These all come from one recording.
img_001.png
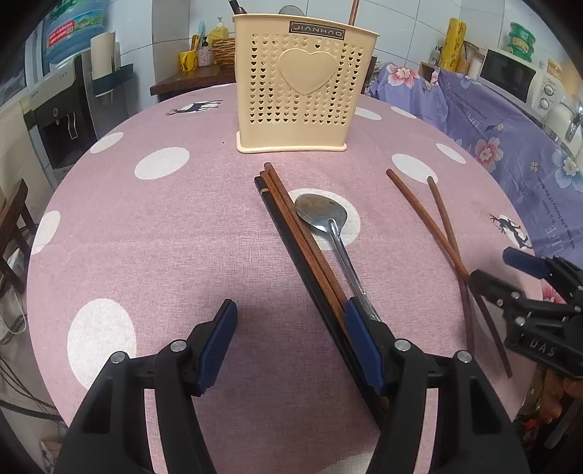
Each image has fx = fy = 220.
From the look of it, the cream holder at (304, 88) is 18.0 centimetres from the camera.
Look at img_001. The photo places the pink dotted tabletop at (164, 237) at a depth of 15.2 centimetres.
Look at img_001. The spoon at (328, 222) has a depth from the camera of 15.7 centimetres.
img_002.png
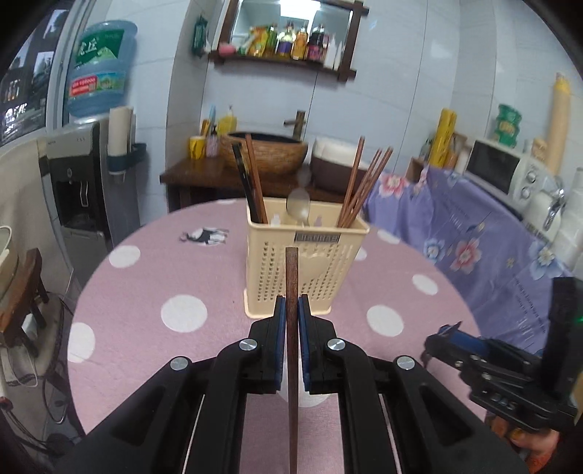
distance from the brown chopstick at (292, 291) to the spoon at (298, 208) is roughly 17.0 centimetres
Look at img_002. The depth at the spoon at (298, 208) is 27.5 centimetres.
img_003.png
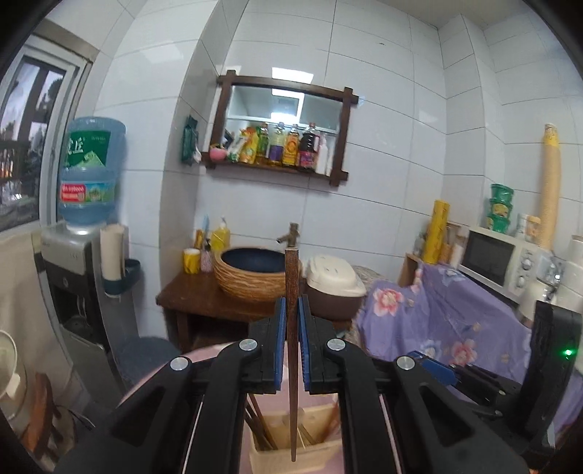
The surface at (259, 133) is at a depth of 98.9 centimetres.
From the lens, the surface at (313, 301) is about 80.8 centimetres away.
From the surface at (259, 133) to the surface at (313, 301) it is 81.2 centimetres.
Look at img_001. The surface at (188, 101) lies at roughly 36.4 centimetres from the camera.
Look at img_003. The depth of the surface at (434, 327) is 87.6 centimetres.
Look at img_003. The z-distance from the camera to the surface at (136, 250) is 76.0 centimetres.
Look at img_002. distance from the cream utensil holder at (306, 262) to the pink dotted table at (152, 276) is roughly 26.5 centimetres
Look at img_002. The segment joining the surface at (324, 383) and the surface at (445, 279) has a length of 56.4 centimetres.
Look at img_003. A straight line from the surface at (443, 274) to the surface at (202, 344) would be 118.9 centimetres long.
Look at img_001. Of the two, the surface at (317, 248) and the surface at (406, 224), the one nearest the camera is the surface at (317, 248).
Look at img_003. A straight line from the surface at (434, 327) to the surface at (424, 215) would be 71.2 centimetres long.
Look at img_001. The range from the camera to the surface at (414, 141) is 32.3 centimetres.
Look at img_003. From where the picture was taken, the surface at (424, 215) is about 124.5 centimetres away.
